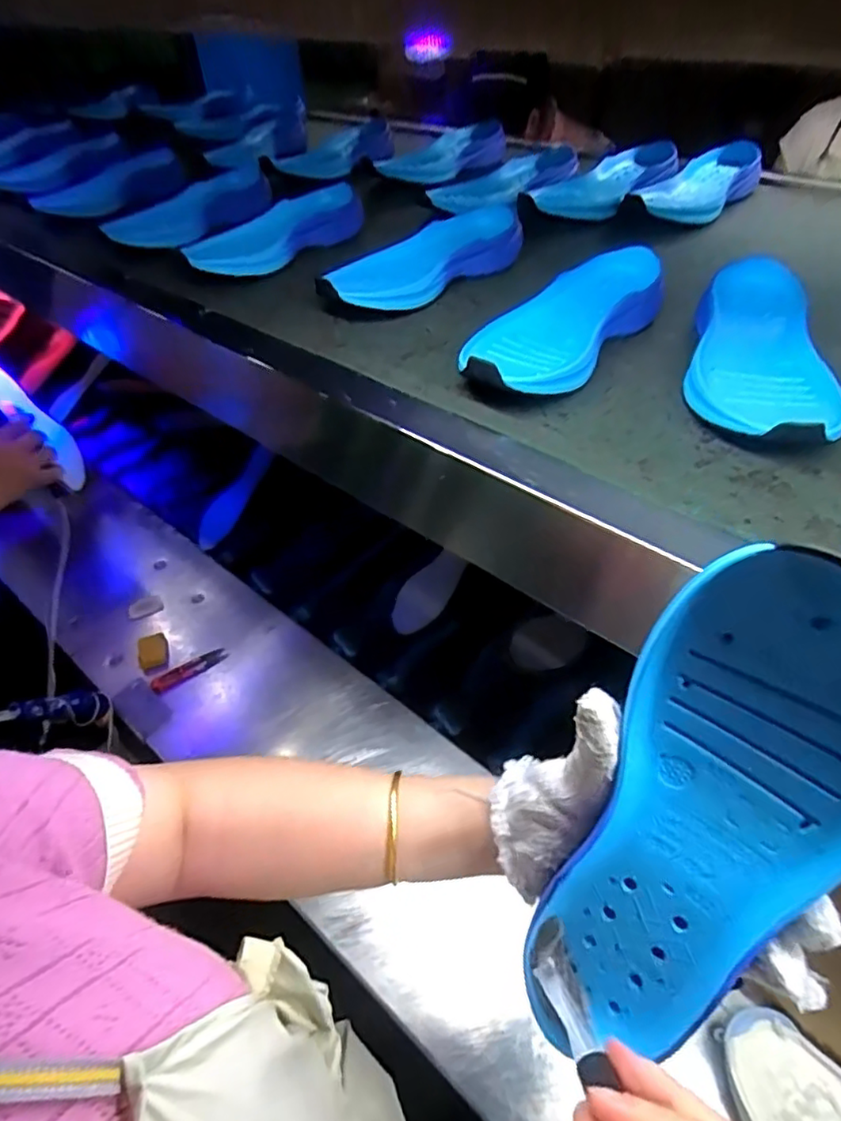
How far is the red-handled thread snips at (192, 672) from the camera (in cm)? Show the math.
Endpoints: (151, 689), (227, 653)
Real size ≈ 11.2 cm
Apparent size = √((227 − 151)² + (689 − 653)²) = 84 px
Focal length ≈ 600 px
Depth = focal length × real size / apparent size = 600 × 11.2 / 84 = 80.0 cm
